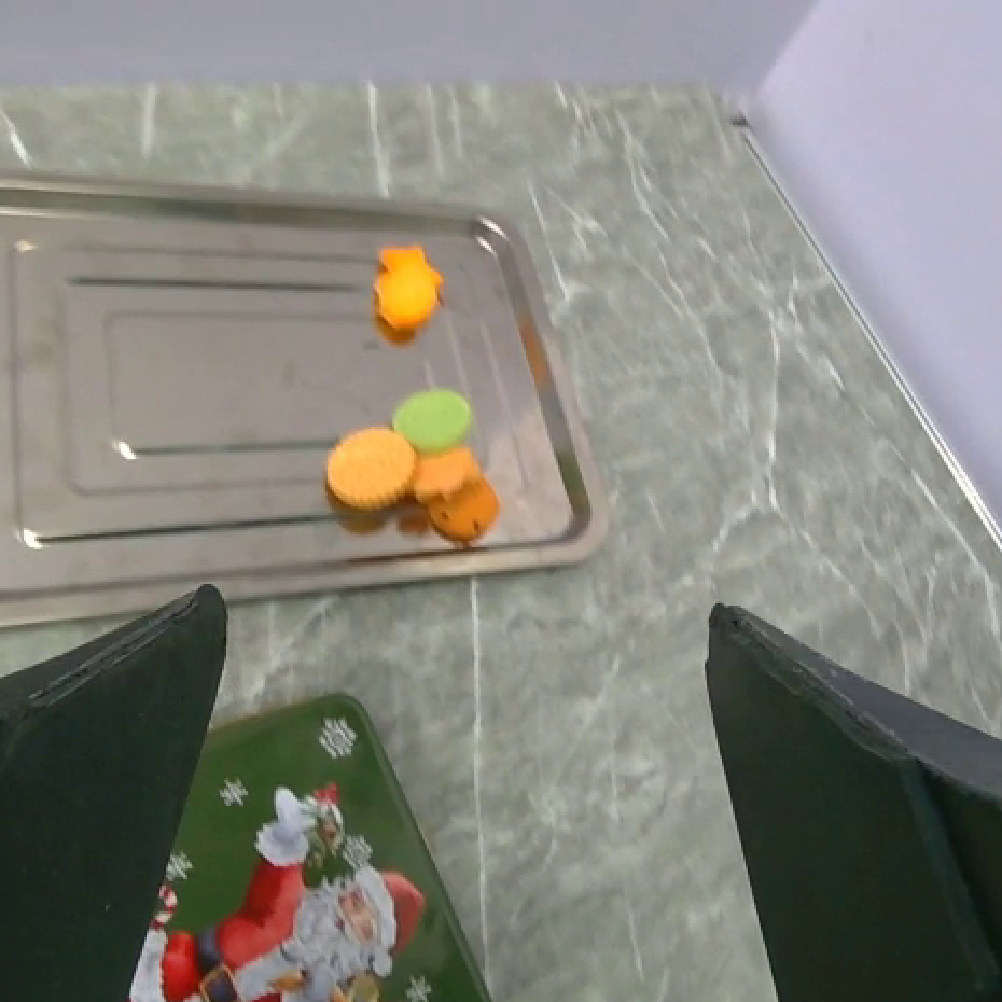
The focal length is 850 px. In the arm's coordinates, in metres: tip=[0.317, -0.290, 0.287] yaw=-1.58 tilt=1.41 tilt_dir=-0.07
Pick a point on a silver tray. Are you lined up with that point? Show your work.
Silver tray: pixel (143, 356)
Where the gripper would land if lowered vertically: (288, 815)
Offset right in the image ≈ -0.099 m
Offset up in the image ≈ 0.235 m
Image right, in the arm's axes = (cos(yaw), sin(yaw)) = (cos(-1.58), sin(-1.58)) = (-0.009, -1.000)
Image up, in the arm's axes = (-sin(yaw), cos(yaw)) = (1.000, -0.009)
Move = offset right × image right + offset up × image up = -0.099 × (-0.009, -1.000) + 0.235 × (1.000, -0.009) = (0.236, 0.097) m
Goal = tip + move = (0.317, -0.290) + (0.236, 0.097) = (0.553, -0.193) m
Length of the move = √(0.236² + 0.097²) = 0.255 m
Lined up (within 0.02 m)? 0.255 ≥ 0.02, so no
